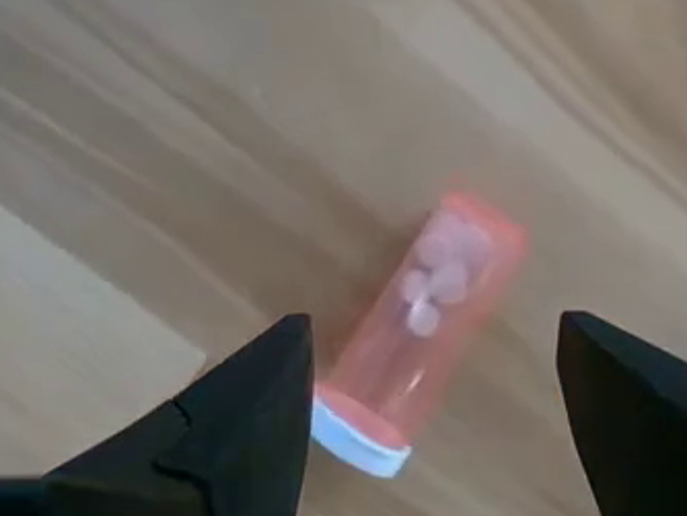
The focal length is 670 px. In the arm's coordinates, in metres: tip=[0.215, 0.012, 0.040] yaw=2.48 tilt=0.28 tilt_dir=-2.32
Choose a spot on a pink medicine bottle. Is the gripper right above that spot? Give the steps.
Pink medicine bottle: at (381, 387)
Going straight down, the gripper lands at: (423, 284)
Error right in the image ~ -0.010 m
Error up in the image ~ -0.026 m
Image right, in the arm's axes = (cos(yaw), sin(yaw)) = (cos(2.48), sin(2.48)) = (-0.789, 0.614)
Image up, in the arm's axes = (-sin(yaw), cos(yaw)) = (-0.614, -0.789)
Move = error right * image right + error up * image up = -0.010 * (-0.789, 0.614) + (-0.026) * (-0.614, -0.789) = (0.024, 0.014) m
Target = tip + move = (0.215, 0.012) + (0.024, 0.014) = (0.239, 0.026) m
Distance to move = sqrt(0.024**2 + 0.014**2) = 0.028 m
Lined up (within 0.02 m)? 0.028 >= 0.02, so no
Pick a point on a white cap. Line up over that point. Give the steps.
White cap: at (344, 443)
Going straight down, the gripper lands at: (423, 284)
Error right in the image ~ -0.019 m
Error up in the image ~ -0.034 m
Image right, in the arm's axes = (cos(yaw), sin(yaw)) = (cos(2.48), sin(2.48)) = (-0.789, 0.614)
Image up, in the arm's axes = (-sin(yaw), cos(yaw)) = (-0.614, -0.789)
Move = error right * image right + error up * image up = -0.019 * (-0.789, 0.614) + (-0.034) * (-0.614, -0.789) = (0.036, 0.015) m
Target = tip + move = (0.215, 0.012) + (0.036, 0.015) = (0.251, 0.027) m
Distance to move = sqrt(0.036**2 + 0.015**2) = 0.039 m
Lined up already (within 0.02 m)? 0.039 >= 0.02, so no
